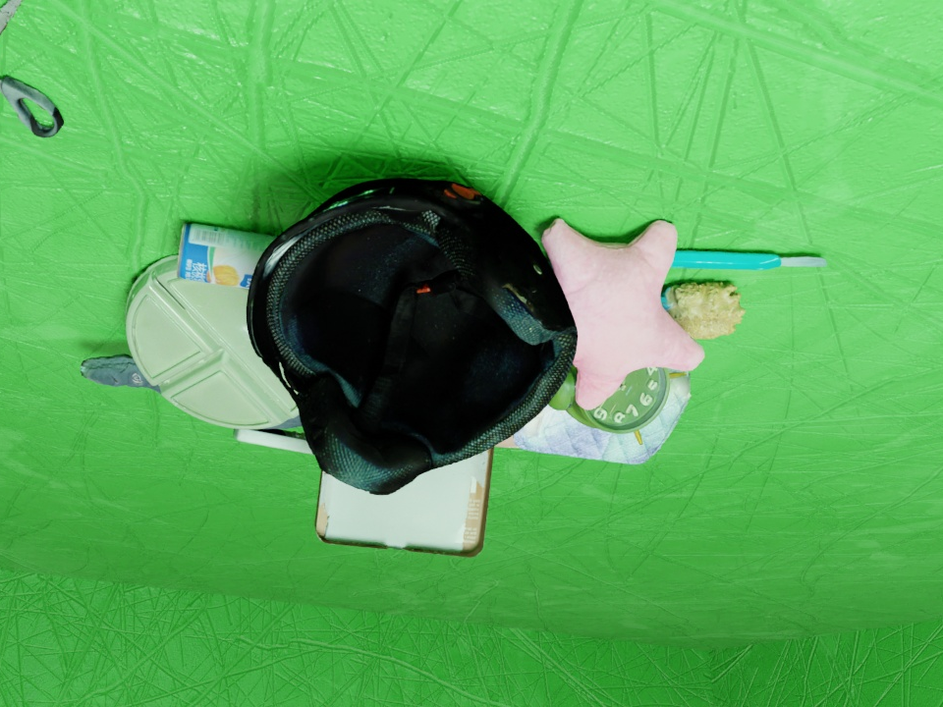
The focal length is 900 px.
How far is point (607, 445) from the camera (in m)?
1.023
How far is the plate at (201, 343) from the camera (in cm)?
95.2
